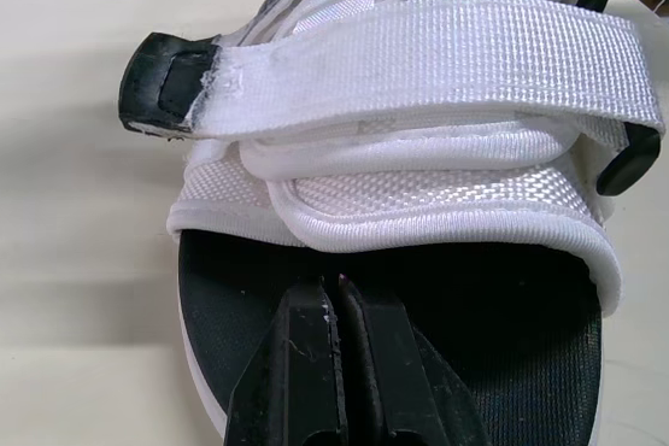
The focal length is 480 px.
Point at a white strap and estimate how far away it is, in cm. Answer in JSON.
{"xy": [530, 56], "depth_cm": 8.4}
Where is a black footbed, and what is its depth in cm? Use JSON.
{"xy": [544, 374], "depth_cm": 9.0}
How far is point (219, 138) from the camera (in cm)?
9.9
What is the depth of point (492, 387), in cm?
9.0
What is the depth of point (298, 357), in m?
0.066
